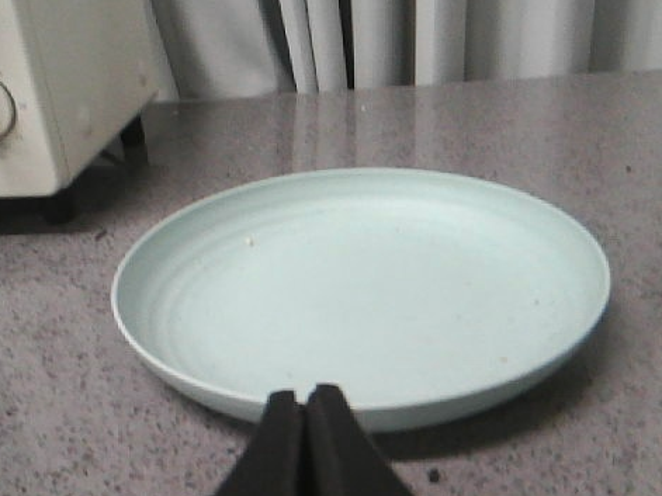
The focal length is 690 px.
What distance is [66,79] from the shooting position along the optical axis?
0.373m

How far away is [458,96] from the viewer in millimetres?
626

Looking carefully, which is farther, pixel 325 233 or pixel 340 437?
pixel 325 233

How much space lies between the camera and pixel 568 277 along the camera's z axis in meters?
0.297

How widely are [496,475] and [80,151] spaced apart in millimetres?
292

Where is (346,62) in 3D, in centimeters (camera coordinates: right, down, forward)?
(1.4, -17.6, 65.8)

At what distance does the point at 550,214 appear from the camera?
1.060ft

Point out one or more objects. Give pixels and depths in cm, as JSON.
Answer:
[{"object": "pale green plate", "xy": [361, 283], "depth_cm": 31.9}]

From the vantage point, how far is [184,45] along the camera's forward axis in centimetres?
64.2

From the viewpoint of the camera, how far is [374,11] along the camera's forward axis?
2.035 feet

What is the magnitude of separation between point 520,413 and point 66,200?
0.281 meters

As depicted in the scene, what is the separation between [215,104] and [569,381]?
46.4cm

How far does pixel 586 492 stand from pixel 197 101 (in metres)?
0.530

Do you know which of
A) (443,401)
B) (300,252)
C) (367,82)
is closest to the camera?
(443,401)

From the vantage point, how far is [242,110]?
2.028 ft

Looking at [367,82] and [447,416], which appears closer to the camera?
[447,416]

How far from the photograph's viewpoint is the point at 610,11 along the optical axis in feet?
2.036

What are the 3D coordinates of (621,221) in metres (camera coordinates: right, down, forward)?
(0.155, -0.014, 0.379)
